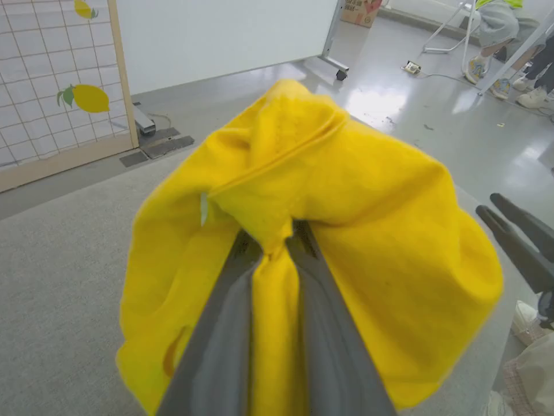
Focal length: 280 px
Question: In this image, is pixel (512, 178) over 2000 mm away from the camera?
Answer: No.

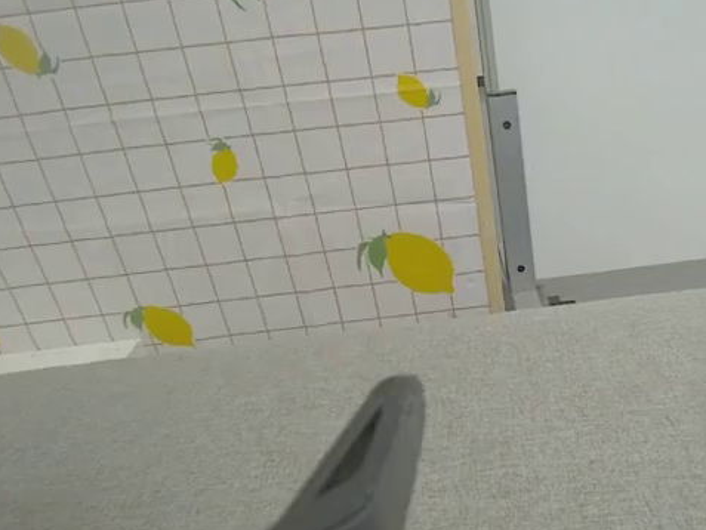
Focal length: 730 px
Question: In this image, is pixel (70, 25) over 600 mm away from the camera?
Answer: Yes.

